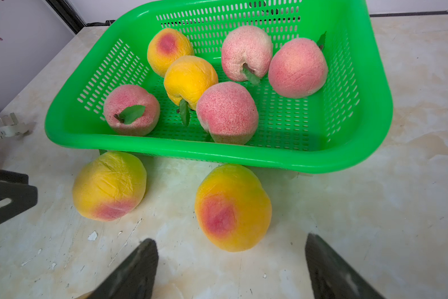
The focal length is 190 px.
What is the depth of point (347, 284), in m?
0.07
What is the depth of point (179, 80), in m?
0.26
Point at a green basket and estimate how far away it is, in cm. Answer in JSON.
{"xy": [319, 132], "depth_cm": 25.2}
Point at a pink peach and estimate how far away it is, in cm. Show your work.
Location: (226, 110)
Opposite edges: (208, 88), (249, 139)
Apparent size = sqrt((249 - 208)**2 + (139 - 88)**2) = 65 px
Actual size ~ 7.5 cm
Distance = focal length * actual size / apparent size = 190 * 7.5 / 65 = 21.9 cm
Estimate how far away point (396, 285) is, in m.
0.17
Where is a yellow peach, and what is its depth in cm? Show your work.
Location: (232, 199)
Opposite edges: (201, 229), (262, 188)
Apparent size = sqrt((262 - 201)**2 + (229 - 188)**2) = 73 px
Actual size ~ 6.7 cm
Distance = focal length * actual size / apparent size = 190 * 6.7 / 73 = 17.4 cm
